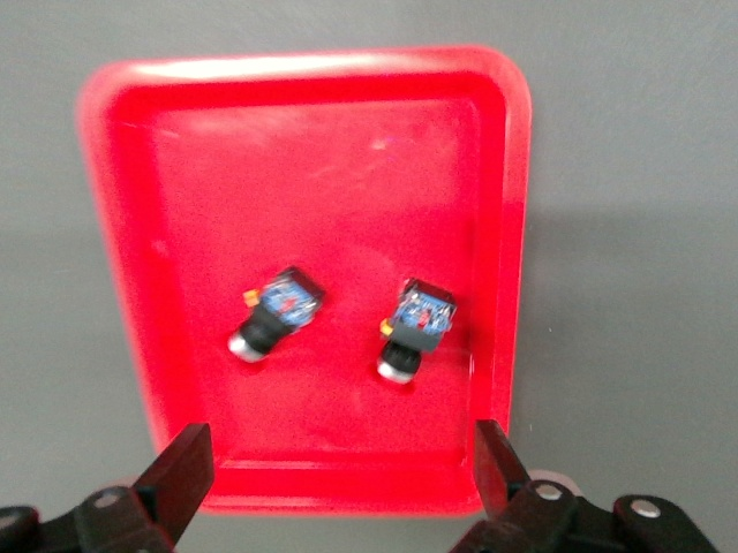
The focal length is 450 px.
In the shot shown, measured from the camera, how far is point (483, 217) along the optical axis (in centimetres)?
30.3

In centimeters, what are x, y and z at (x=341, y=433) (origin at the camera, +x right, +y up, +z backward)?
(-2.5, -12.6, -36.8)

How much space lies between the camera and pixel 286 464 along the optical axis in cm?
37.6

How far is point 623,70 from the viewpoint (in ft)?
0.904

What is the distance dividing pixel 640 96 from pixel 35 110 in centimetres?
39.7

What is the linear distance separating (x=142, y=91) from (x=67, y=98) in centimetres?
6.4

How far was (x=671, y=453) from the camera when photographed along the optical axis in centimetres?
36.2

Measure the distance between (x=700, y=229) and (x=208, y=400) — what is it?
388mm

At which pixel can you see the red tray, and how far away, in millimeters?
[347,173], 302 millimeters

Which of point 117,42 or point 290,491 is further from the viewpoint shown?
point 290,491

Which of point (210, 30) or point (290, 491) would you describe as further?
point (290, 491)

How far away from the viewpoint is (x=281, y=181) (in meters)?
0.305

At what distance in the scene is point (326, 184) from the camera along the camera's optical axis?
305mm

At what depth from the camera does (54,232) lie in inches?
12.78

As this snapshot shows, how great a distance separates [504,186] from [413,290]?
0.284 feet

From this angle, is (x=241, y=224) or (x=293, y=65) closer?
(x=293, y=65)

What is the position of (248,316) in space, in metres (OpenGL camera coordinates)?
(-0.094, -0.026, -0.339)

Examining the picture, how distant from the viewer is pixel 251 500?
34.9 cm
